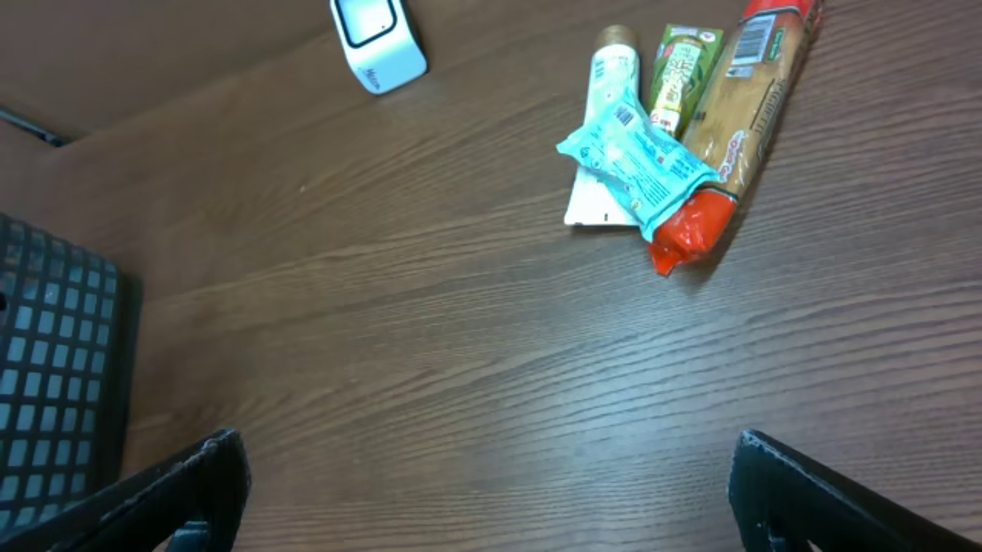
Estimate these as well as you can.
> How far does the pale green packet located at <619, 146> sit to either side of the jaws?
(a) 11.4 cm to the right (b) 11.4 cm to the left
a
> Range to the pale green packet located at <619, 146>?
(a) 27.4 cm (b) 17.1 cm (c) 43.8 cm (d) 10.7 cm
c
